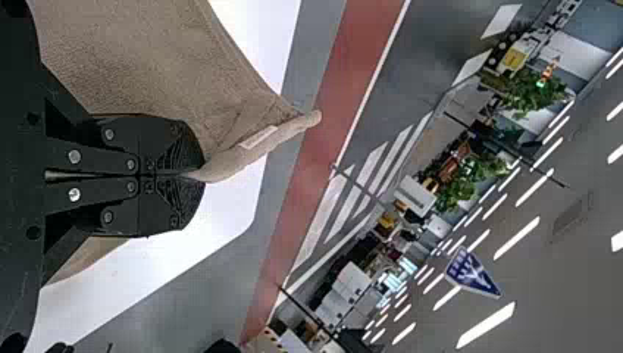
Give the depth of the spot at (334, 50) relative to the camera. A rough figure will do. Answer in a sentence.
Measured from the camera, the spot at (334, 50) is 2.3 meters away.

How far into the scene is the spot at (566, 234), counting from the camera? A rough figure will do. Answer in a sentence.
The distance between the lens and the spot at (566, 234) is 4.4 meters.

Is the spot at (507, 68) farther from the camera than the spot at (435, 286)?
No.

